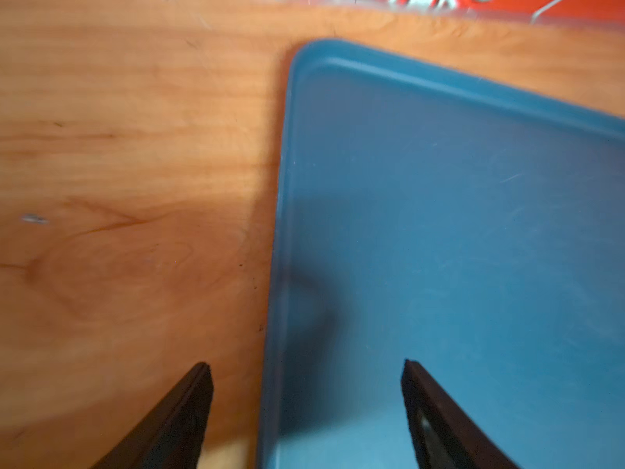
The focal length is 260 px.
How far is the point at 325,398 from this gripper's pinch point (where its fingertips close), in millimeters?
31

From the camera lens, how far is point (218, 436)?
10.8 cm

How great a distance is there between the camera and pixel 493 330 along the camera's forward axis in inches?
5.81

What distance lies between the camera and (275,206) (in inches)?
5.43

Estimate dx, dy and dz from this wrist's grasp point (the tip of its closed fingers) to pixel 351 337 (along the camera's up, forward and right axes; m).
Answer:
(0.001, 0.032, 0.022)

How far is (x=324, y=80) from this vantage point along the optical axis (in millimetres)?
167

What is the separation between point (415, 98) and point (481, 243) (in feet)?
0.330

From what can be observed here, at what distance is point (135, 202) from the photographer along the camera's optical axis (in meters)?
0.122

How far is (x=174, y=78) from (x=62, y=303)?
11.8 centimetres

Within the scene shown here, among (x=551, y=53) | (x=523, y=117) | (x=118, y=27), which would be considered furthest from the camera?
(x=551, y=53)

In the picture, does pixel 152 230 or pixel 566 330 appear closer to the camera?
pixel 152 230

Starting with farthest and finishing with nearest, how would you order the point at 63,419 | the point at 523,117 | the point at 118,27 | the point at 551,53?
the point at 551,53
the point at 523,117
the point at 118,27
the point at 63,419

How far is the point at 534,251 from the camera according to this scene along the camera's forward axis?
0.169m

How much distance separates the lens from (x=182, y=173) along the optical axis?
0.131 metres

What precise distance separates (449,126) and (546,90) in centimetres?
12.9

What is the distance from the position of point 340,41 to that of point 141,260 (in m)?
0.173

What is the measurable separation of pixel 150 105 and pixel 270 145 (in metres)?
0.066

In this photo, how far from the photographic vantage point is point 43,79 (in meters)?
0.125

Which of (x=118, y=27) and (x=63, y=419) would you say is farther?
(x=118, y=27)

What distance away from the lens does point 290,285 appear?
0.127 m

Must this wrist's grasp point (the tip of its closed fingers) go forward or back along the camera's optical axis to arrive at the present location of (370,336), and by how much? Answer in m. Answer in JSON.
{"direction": "forward", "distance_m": 0.035}

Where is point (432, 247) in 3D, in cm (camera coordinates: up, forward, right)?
(-0.7, 15.1, 6.7)

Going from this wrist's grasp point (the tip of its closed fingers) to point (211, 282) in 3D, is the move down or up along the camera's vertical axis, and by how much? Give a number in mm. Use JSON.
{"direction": "up", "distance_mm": 27}

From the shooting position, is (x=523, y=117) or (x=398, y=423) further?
(x=523, y=117)

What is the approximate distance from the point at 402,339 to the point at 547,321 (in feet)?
0.309

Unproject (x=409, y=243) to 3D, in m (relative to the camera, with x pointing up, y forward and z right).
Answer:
(-0.005, 0.148, 0.054)

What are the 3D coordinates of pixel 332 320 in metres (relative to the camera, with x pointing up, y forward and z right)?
(-0.039, 0.128, 0.010)
